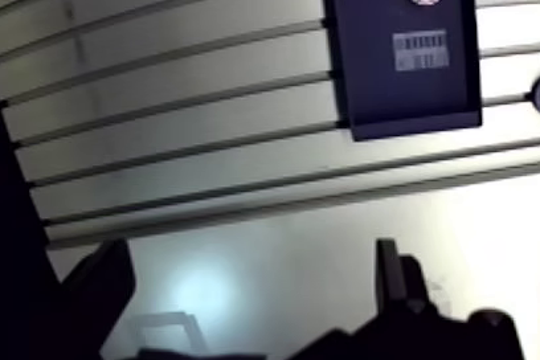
Can you estimate how wide the white barcode label actually is, in centimetres?
My estimate is 3.5 cm.
distance camera the white barcode label
(Unit: centimetres)
It's roughly 45.6 cm from the lens.
